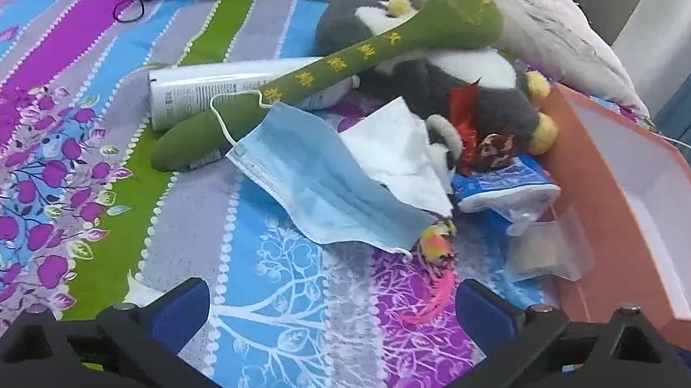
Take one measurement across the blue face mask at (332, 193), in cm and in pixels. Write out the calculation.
True size ≈ 16.2 cm
Edge pixels: (256, 127), (399, 252)
Size in the image = √((399 − 256)² + (252 − 127)²) = 190 px
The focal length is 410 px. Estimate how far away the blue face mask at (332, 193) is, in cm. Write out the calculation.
Depth = focal length × true size ÷ size in the image = 410 × 16.2 ÷ 190 = 35.0 cm
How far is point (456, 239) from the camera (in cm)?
37.1
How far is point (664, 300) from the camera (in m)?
0.229
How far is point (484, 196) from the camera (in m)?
0.329
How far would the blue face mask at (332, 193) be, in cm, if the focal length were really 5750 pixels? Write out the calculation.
Depth = focal length × true size ÷ size in the image = 5750 × 16.2 ÷ 190 = 490.3 cm
